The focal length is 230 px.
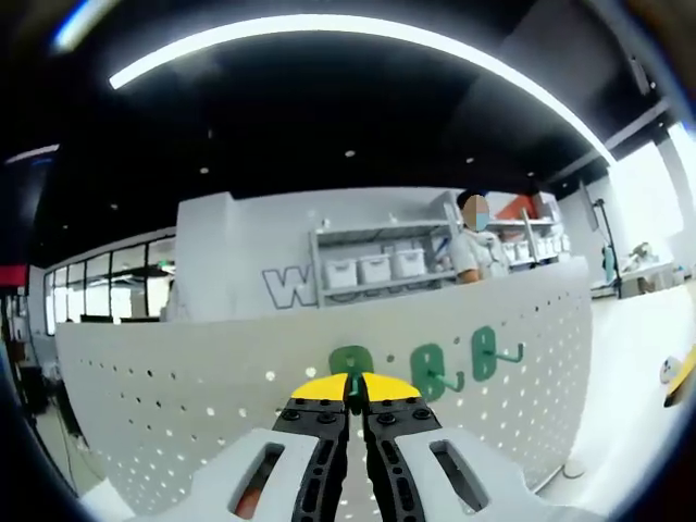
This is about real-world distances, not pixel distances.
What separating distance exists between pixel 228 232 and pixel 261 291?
2.645 ft

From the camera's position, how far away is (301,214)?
2.740 meters

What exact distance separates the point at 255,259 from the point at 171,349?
264.4 centimetres

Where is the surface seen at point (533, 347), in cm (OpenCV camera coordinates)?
(17.5, 7.8, 16.0)

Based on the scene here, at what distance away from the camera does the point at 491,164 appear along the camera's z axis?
2.710 metres

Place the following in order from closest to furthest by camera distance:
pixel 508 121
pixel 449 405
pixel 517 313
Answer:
pixel 449 405 → pixel 517 313 → pixel 508 121

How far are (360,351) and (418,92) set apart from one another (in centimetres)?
227.9

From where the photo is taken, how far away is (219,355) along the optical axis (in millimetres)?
125

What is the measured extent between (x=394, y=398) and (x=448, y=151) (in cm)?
302.9

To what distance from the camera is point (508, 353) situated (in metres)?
0.155

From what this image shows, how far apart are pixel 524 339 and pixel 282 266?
2616 mm

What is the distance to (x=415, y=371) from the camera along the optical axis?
0.465ft

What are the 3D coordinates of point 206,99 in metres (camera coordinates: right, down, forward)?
(-1.204, -1.379, 1.251)

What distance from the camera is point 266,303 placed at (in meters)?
2.492

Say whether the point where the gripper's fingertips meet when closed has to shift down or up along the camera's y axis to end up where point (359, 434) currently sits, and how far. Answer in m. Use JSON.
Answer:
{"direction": "down", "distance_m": 0.065}

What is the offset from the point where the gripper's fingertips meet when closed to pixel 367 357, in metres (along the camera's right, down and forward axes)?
(0.012, 0.003, 0.004)

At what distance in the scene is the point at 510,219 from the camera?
3.244 m

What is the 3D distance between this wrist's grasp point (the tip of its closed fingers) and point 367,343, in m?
0.021

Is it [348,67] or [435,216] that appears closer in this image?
[348,67]

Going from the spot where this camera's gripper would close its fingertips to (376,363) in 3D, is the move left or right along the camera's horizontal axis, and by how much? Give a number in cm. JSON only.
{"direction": "right", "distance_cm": 1.9}

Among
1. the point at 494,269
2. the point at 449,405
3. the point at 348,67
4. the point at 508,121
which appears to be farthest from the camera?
the point at 508,121

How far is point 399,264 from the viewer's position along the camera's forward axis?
2103mm

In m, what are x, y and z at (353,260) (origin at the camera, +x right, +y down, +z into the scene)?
(0.024, -0.050, 2.099)

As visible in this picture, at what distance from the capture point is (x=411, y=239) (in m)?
2.894

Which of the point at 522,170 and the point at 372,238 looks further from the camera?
the point at 522,170

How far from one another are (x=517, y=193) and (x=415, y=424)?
478.2 centimetres
